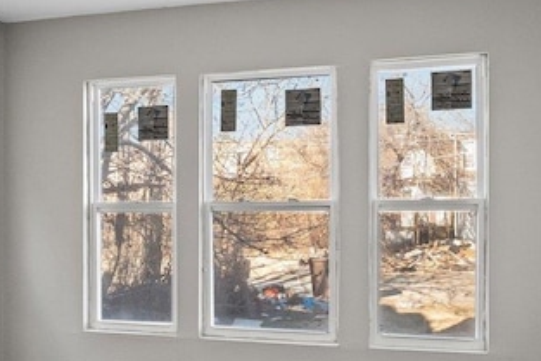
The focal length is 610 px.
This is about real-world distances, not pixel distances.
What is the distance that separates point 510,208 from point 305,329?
1299 millimetres

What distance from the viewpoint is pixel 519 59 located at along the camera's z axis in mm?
3367

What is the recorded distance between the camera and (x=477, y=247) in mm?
3364

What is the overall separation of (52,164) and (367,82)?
2006mm

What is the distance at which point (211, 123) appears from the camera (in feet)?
12.2

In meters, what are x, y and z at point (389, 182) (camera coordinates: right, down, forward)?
(0.66, 0.02, 3.48)

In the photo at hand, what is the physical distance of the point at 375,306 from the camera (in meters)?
3.41

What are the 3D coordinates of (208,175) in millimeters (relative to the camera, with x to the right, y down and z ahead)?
(-384, -27, 3698)

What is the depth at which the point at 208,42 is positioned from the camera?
12.2 feet

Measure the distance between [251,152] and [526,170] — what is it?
1.49 metres

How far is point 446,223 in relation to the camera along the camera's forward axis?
3410 mm

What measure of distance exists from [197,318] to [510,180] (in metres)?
1.90

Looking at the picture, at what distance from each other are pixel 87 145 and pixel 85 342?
1255 mm

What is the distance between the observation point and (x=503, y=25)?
3.40m

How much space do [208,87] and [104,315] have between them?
158cm

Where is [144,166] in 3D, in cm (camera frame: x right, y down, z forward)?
(-80, -8, 379)

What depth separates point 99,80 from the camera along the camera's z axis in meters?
3.83

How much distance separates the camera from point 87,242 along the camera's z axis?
378 centimetres
